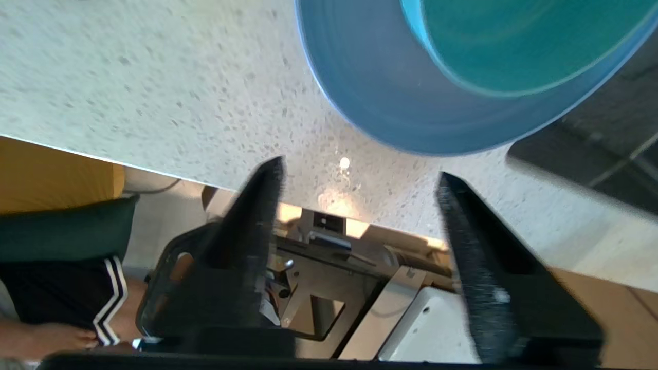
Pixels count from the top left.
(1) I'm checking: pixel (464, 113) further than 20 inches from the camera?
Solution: No
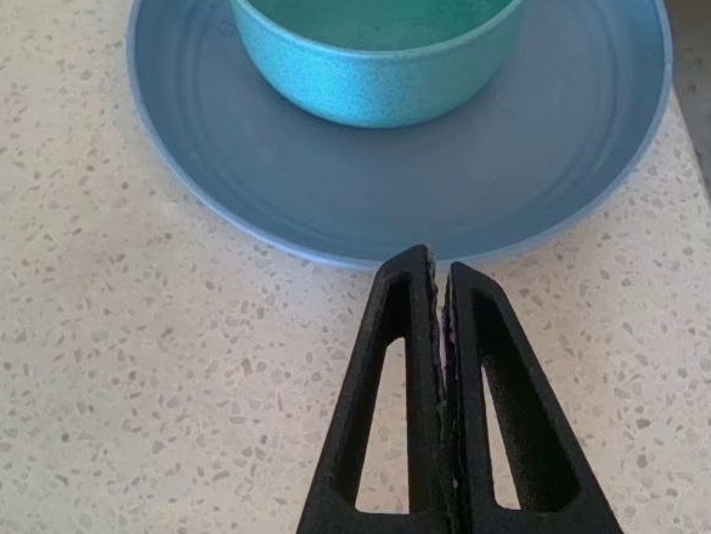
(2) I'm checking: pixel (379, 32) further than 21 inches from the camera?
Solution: No
